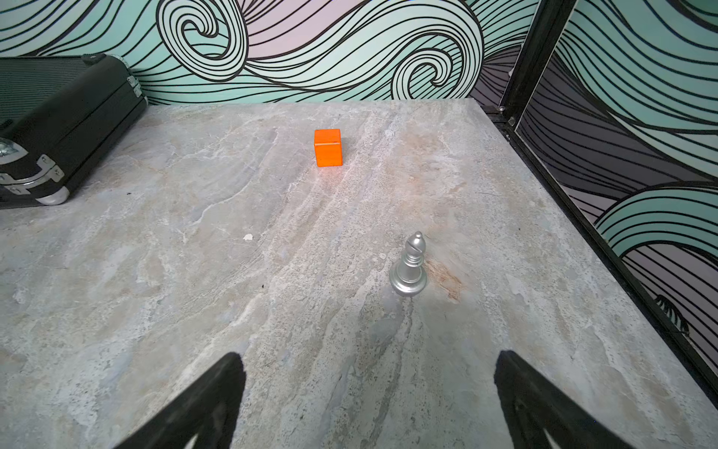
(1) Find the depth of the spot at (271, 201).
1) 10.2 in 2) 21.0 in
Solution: 1)
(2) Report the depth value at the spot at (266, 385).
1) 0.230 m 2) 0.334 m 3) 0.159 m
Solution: 3)
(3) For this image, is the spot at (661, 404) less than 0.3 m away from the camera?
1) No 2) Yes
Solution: 2)
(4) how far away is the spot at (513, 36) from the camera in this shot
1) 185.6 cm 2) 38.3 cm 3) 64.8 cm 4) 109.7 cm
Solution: 2)
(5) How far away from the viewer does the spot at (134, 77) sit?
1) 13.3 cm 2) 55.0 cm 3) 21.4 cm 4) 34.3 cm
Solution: 4)
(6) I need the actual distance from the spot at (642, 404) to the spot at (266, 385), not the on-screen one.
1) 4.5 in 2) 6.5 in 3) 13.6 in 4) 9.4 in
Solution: 4)
